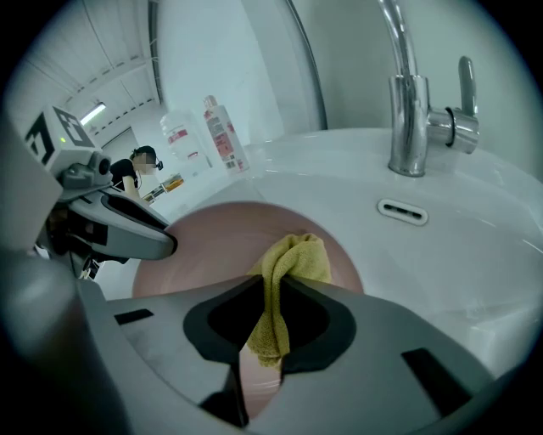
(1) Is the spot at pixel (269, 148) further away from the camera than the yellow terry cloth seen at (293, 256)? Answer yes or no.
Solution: yes
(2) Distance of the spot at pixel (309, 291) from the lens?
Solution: 7.1 centimeters
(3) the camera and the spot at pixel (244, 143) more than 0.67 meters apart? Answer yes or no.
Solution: no
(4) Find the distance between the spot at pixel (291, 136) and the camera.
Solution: 26.1 centimeters
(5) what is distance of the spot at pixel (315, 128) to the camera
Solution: 34.4 centimeters
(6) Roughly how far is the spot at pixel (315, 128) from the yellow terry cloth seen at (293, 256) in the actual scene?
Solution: 40.2 centimeters
